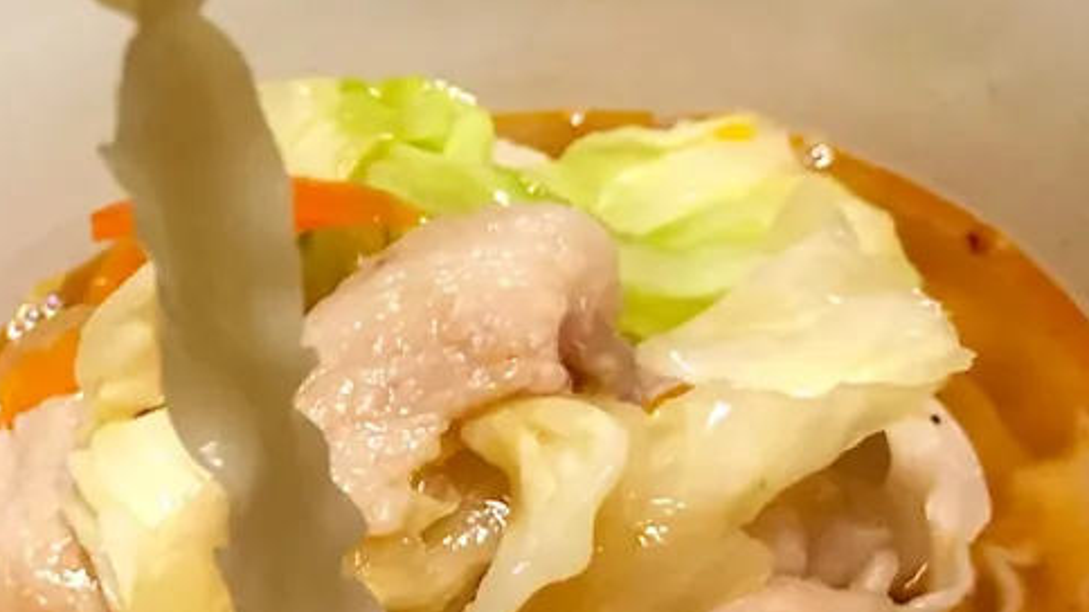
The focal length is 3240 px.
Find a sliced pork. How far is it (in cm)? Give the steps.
Location: (457, 343)
Edge pixels: (327, 437), (606, 235)
Apparent size = √((606 - 327)² + (437 - 235)²) = 344 px
Actual size ≈ 3.1 cm
Distance = focal length · actual size / apparent size = 3240 · 3.1 / 344 = 29.2 cm
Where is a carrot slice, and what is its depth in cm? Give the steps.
Location: (304, 210)
Edge pixels: (91, 221), (410, 203)
Apparent size = √((410 - 91)² + (221 - 203)²) = 320 px
Actual size ≈ 3.1 cm
Distance = focal length · actual size / apparent size = 3240 · 3.1 / 320 = 31.4 cm
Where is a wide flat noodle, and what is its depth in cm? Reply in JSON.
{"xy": [212, 266], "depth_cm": 23.4}
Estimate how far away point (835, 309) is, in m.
0.30
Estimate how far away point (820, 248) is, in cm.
30.7
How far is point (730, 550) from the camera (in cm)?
27.6
